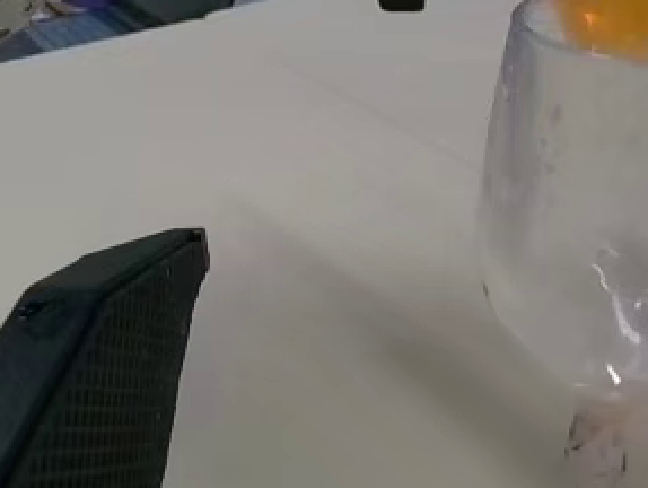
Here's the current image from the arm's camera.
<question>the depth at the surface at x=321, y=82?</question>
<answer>59.4 centimetres</answer>
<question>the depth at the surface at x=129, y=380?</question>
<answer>8.1 centimetres</answer>
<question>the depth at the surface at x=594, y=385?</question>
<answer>20.5 centimetres</answer>
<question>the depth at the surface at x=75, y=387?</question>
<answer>7.1 centimetres</answer>
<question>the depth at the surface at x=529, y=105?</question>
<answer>18.5 centimetres</answer>
